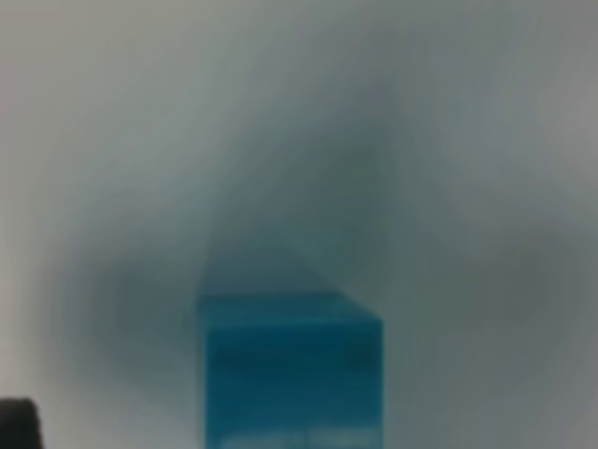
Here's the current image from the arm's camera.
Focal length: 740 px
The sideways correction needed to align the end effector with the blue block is 2 mm to the left.
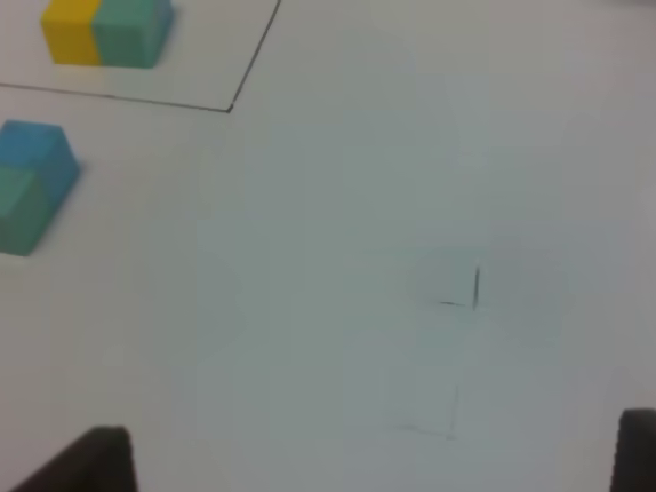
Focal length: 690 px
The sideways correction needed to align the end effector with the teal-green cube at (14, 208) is 186 mm to the left.
